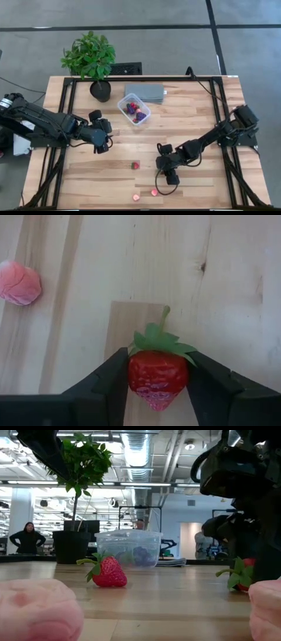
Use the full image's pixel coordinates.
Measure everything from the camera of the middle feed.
Input: how far to the strawberry at <158, 379> from the fingertips
Output: Looks like 25 mm.
